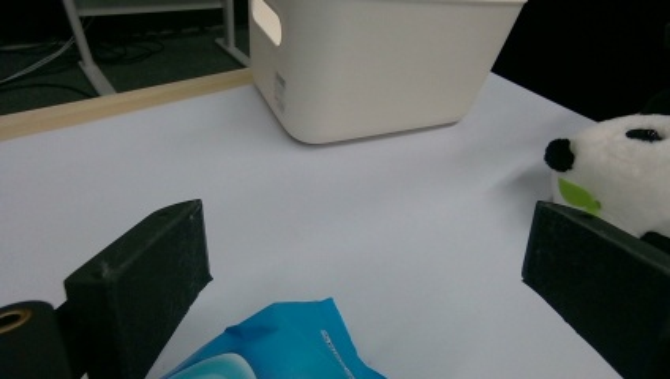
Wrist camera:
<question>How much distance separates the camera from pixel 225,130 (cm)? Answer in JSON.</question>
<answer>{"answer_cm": 35}</answer>
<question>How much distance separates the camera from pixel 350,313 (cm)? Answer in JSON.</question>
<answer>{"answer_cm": 23}</answer>
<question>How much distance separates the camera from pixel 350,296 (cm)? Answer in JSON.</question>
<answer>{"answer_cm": 24}</answer>
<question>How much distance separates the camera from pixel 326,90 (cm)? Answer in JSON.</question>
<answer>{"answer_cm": 30}</answer>
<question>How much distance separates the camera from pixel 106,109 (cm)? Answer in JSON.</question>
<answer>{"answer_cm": 35}</answer>
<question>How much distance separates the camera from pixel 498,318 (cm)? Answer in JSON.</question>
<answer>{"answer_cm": 24}</answer>
